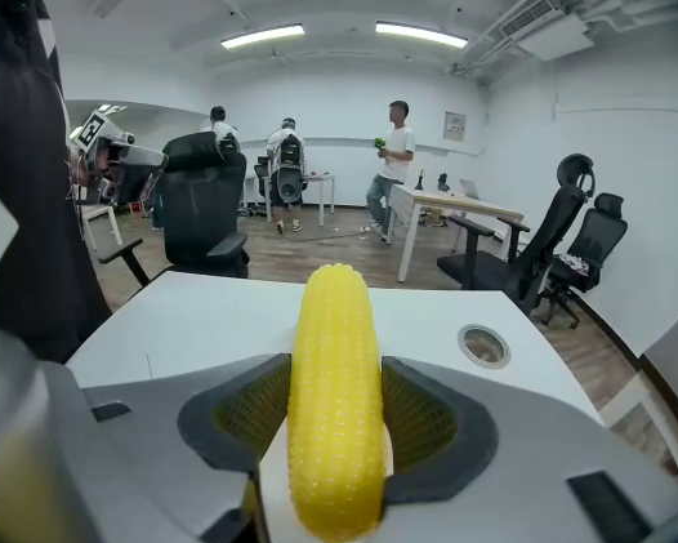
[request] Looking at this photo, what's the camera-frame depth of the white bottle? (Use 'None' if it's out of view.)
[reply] None
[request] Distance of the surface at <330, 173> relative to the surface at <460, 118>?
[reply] 2.89 m
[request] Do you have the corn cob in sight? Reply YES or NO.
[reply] YES
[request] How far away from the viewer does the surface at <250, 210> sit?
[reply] 3.54 m
